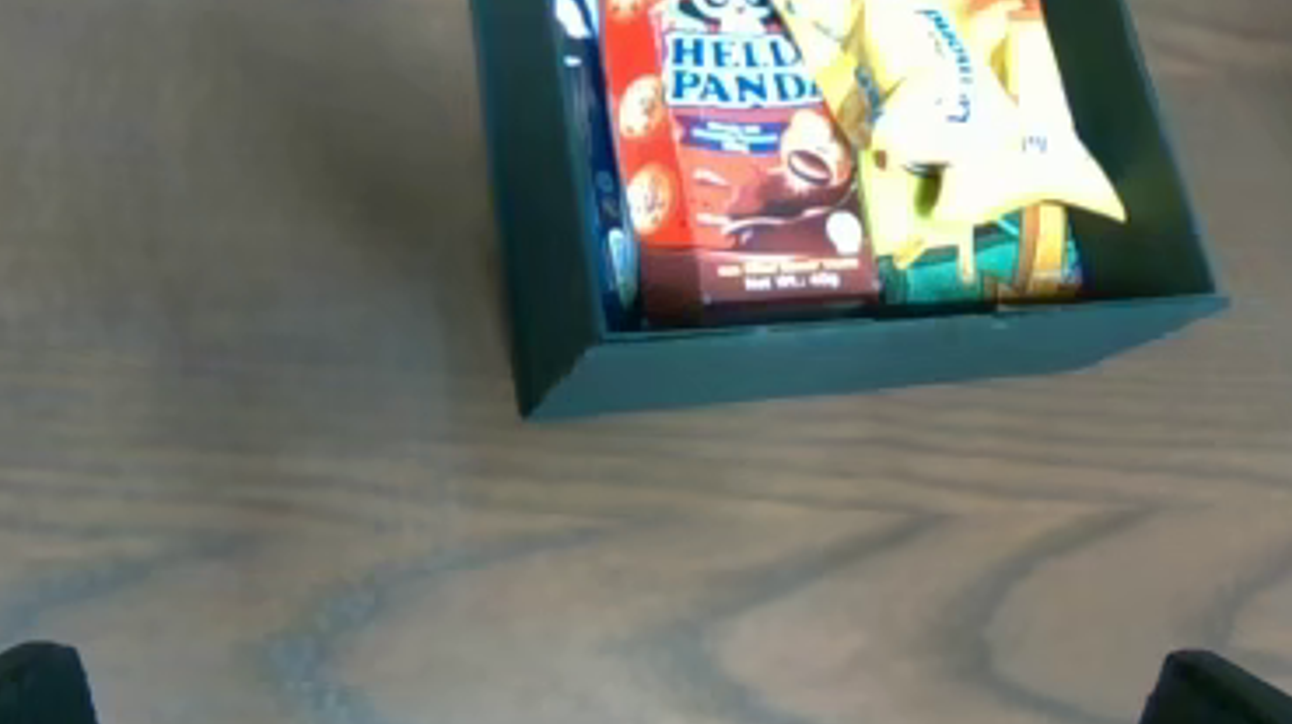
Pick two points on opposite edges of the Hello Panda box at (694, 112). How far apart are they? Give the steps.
True span ~ 6.5 cm
Opposite edges: (614, 126), (818, 92)
Span in pixels = sqrt((818 - 614)**2 + (126 - 92)**2) = 207 px
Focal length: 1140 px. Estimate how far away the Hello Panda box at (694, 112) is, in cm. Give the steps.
Depth = focal length * true span / span in pixels = 1140 * 6.5 / 207 = 35.8 cm
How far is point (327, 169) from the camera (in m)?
0.361
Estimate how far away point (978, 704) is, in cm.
36.0
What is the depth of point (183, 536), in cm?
31.6
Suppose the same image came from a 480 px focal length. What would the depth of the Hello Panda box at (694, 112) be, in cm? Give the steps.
Depth = focal length * true span / span in pixels = 480 * 6.5 / 207 = 15.1 cm
